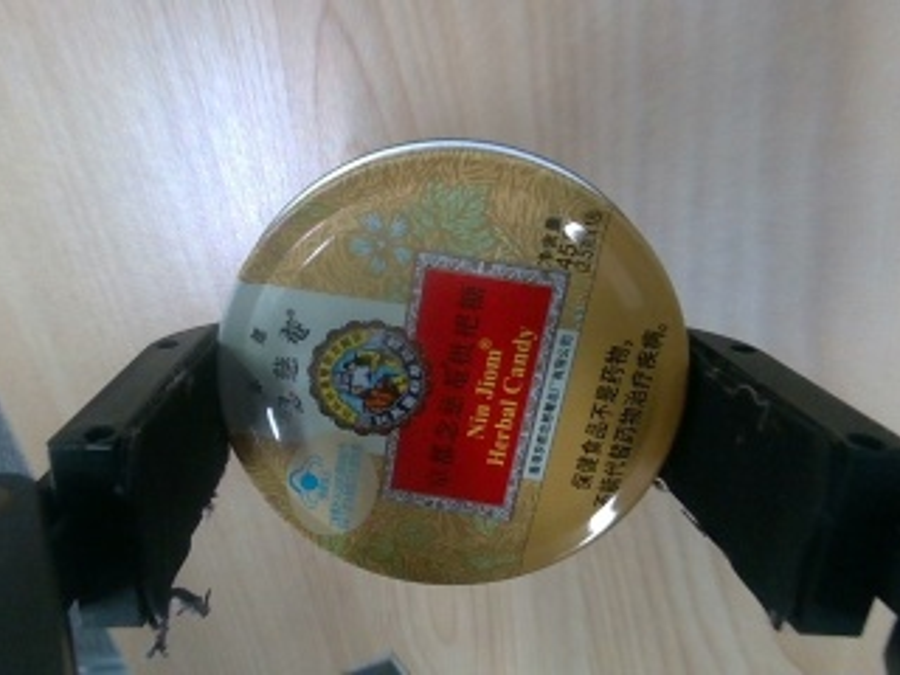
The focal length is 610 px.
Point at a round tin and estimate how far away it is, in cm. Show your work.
Pixel: (454, 350)
Opposite edges: (292, 205), (612, 525)
Apparent size = √((612 - 292)² + (525 - 205)²) = 453 px
Real size ≈ 6.6 cm
Distance = focal length · real size / apparent size = 610 · 6.6 / 453 = 8.9 cm
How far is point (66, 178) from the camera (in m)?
0.163
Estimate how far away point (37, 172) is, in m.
0.163
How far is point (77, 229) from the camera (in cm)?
16.8
